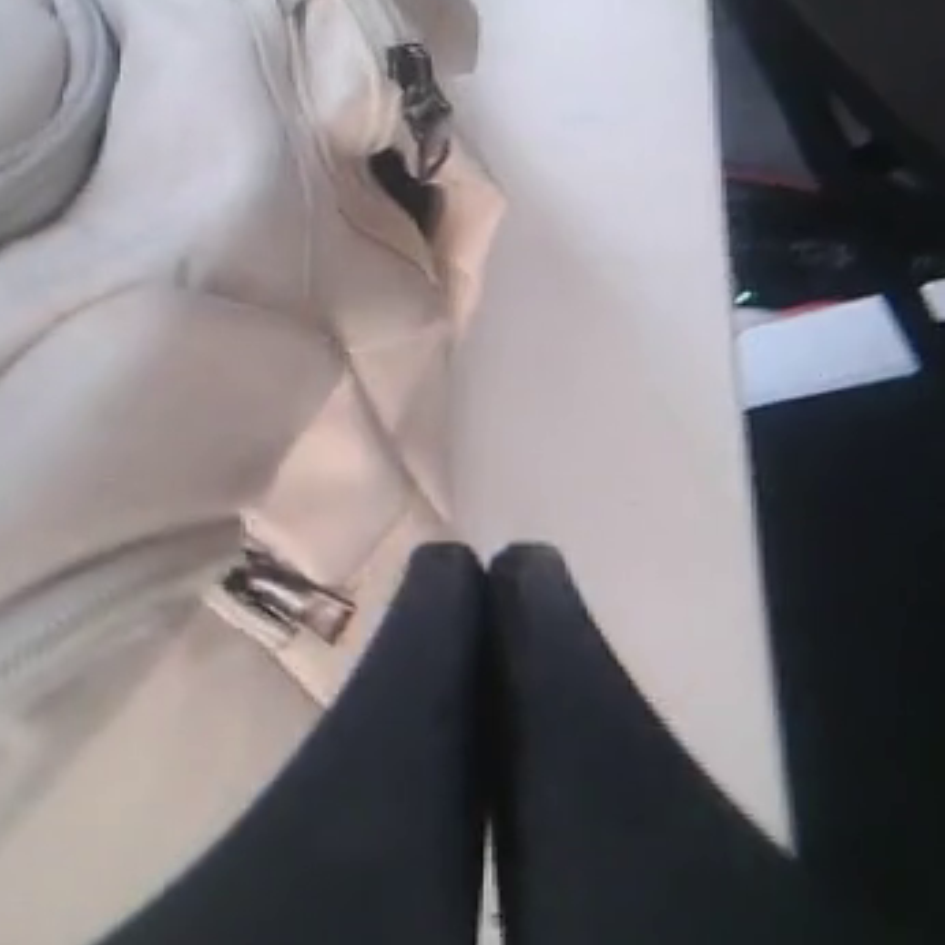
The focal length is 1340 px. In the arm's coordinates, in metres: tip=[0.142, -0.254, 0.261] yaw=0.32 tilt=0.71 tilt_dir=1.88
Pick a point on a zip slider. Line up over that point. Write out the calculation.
Zip slider: pixel (260, 583)
Where the gripper would land: (463, 730)
Gap right in the image: about -0.046 m
Gap up in the image: about 0.030 m
Image right, in the arm's axes = (cos(yaw), sin(yaw)) = (cos(0.32), sin(0.32)) = (0.949, 0.315)
Image up, in the arm's axes = (-sin(yaw), cos(yaw)) = (-0.315, 0.949)
Move = gap right * image right + gap up * image up = -0.046 * (0.949, 0.315) + 0.030 * (-0.315, 0.949) = (-0.053, 0.014) m
New position = tip + move = (0.142, -0.254) + (-0.053, 0.014) = (0.089, -0.240) m
Distance to move = sqrt((-0.053)^2 + 0.014^2) = 0.055 m
Already lined up (within 0.02 m)? 0.055 >= 0.02, so no
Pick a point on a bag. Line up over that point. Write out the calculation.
Bag: pixel (42, 228)
Where the gripper would land: (463, 730)
Gap right in the image: about -0.091 m
Gap up in the image: about 0.099 m
Image right, in the arm's axes = (cos(yaw), sin(yaw)) = (cos(0.32), sin(0.32)) = (0.949, 0.315)
Image up, in the arm's axes = (-sin(yaw), cos(yaw)) = (-0.315, 0.949)
Move = gap right * image right + gap up * image up = -0.091 * (0.949, 0.315) + 0.099 * (-0.315, 0.949) = (-0.118, 0.065) m
New position = tip + move = (0.142, -0.254) + (-0.118, 0.065) = (0.024, -0.189) m
Distance to move = sqrt((-0.118)^2 + 0.065^2) = 0.135 m
Already lined up (within 0.02 m)? 0.135 >= 0.02, so no
